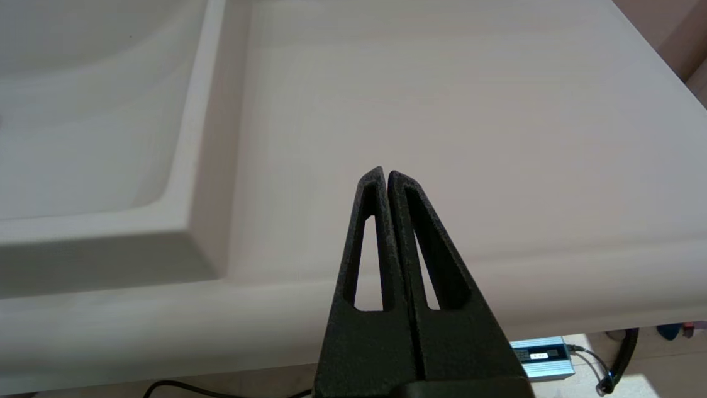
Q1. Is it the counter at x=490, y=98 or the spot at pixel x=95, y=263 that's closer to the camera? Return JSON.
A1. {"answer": "spot at pixel x=95, y=263"}

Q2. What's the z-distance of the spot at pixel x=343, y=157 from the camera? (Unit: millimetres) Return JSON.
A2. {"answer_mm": 310}

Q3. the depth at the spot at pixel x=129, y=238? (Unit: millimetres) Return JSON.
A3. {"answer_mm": 188}

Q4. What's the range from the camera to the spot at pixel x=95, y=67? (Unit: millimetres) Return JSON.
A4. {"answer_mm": 437}

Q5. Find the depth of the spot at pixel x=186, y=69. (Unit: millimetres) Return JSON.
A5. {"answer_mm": 406}

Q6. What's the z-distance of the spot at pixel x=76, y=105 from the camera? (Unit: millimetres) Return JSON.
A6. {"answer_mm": 400}

